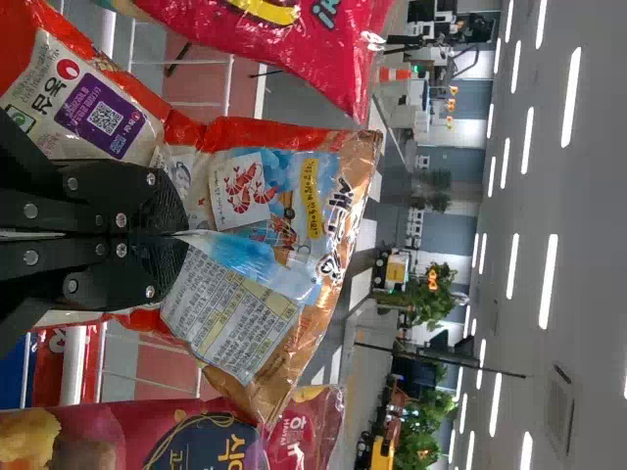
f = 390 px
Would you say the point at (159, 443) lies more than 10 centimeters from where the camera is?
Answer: Yes.
